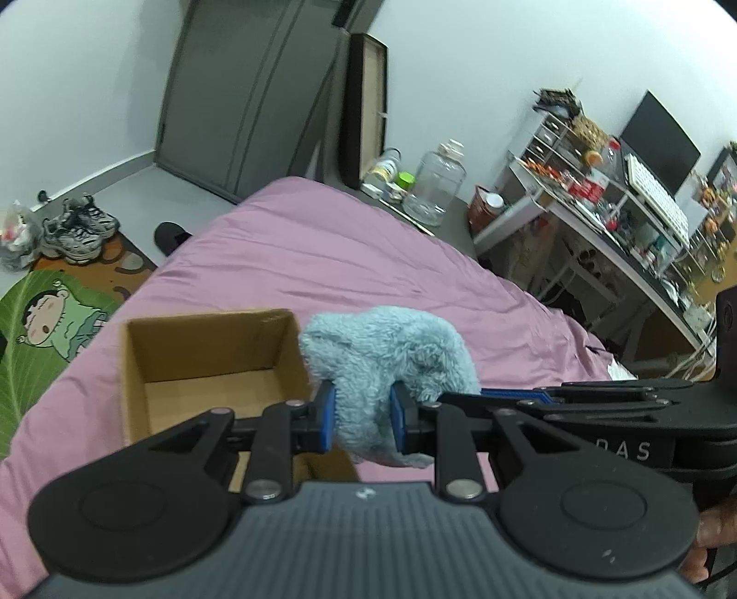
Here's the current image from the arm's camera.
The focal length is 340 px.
Say how far pixel column 425, row 134 is from pixel column 394, row 130. Answer in millimeters.

Approx. 108 millimeters

Looking at this photo, what's the depth of pixel column 210, row 167 in millimeters?

Approx. 1293 millimeters

From where this photo was taken, how far away is pixel column 425, row 134 in millimeters?

Approx. 1051 millimeters

Compare the depth of pixel column 236, row 152 and pixel column 556, row 278; which is closer to the camera?

Pixel column 556, row 278

Please tell me the depth of pixel column 153, row 129 as seen from the camera. Answer in millimeters.

Approx. 1181 millimeters

Can you tell how far pixel column 186, row 207 is from the camera in millimeters?

Approx. 1212 millimeters

What's the distance to pixel column 394, row 130 from the camera position in millimeters?

Approx. 1067 millimeters

Let me check the distance from pixel column 210, row 167 to pixel column 153, row 129. Answer in millimeters.

Approx. 366 millimeters

